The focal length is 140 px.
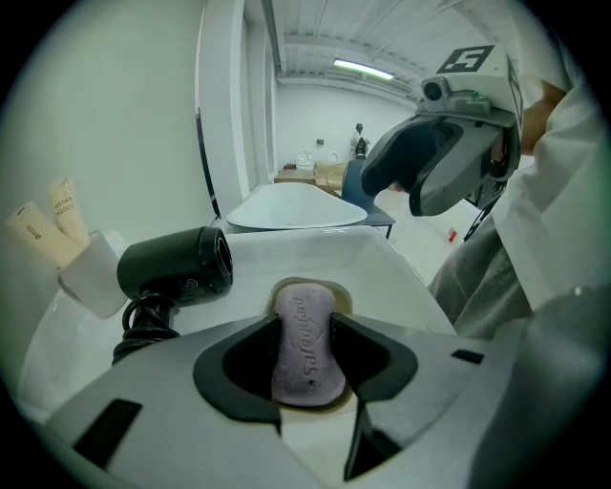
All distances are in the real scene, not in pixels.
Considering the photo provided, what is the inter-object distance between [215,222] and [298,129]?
142.45 inches

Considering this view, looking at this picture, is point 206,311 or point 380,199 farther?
point 380,199

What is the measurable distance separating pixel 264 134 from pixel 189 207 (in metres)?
1.46

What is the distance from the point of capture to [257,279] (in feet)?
0.56

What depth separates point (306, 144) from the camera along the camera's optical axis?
341.9cm

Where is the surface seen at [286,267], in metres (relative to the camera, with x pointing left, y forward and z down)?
(0.024, 0.187, 0.031)

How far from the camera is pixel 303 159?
334.3 centimetres

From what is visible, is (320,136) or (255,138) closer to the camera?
(255,138)

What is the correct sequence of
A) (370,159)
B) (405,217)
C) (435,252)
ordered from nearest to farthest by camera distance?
(370,159)
(435,252)
(405,217)

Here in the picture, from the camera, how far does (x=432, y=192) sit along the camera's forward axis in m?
0.06

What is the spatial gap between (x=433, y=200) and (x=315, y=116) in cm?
438.6

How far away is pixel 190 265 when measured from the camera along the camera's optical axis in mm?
105

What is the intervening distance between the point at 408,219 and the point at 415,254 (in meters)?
1.07

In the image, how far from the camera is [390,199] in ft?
9.92

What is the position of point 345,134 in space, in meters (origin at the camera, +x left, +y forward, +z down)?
(-1.079, 3.269, -2.981)

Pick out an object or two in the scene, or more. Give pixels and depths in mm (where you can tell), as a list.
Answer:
- black hair dryer [176,267]: 101 mm
- beige soap dish [345,304]

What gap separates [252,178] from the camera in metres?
1.66

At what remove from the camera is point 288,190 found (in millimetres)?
1449
